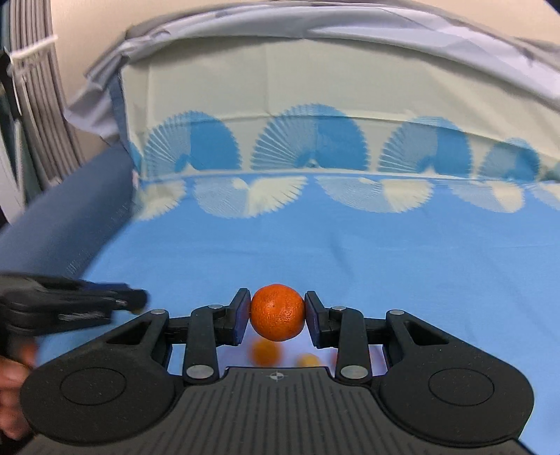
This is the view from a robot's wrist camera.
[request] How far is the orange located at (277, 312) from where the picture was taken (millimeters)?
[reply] 124 mm
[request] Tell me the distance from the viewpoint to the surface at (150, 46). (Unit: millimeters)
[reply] 465 mm
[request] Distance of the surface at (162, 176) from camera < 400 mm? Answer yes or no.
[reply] no
